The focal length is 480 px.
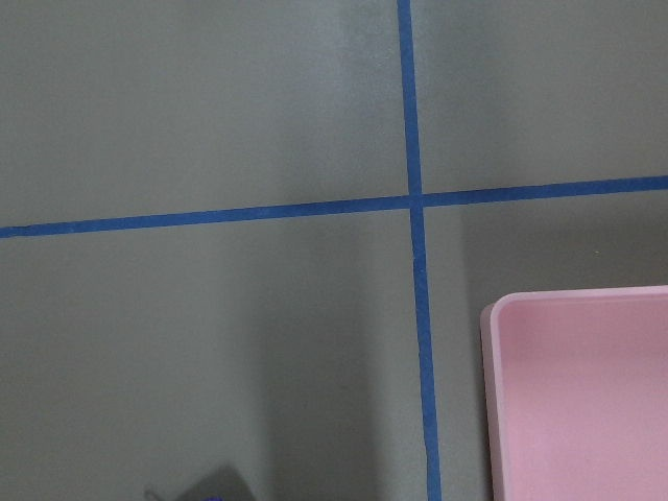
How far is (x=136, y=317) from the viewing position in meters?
0.40

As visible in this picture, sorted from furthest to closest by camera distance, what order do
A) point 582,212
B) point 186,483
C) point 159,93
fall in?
1. point 159,93
2. point 186,483
3. point 582,212

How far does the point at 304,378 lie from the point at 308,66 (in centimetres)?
24.8

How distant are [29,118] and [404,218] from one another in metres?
0.34

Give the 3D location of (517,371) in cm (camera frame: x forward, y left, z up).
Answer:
(34.8, -13.1, -8.8)

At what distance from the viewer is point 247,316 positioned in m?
0.38

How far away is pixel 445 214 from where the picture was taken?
1.202 ft

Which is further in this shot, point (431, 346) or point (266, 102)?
point (266, 102)

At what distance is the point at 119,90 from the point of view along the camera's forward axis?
1.355 feet

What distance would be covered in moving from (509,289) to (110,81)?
0.37 metres

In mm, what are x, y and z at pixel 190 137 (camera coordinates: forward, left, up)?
(401, 120, 93)

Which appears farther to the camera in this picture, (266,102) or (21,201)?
(21,201)

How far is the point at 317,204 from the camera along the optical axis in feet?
1.25

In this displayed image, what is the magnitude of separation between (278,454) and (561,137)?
32.1 cm

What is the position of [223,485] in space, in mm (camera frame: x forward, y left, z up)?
(376, 87, -185)

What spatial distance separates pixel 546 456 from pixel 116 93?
44.4 cm

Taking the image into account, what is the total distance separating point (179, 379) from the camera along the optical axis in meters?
0.39

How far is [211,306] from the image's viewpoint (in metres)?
0.39

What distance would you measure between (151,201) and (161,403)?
16.4 centimetres

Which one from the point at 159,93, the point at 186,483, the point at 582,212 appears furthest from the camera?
the point at 159,93

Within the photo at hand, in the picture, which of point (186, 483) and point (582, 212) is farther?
point (186, 483)

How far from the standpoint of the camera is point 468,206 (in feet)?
1.20

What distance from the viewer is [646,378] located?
1.096 feet
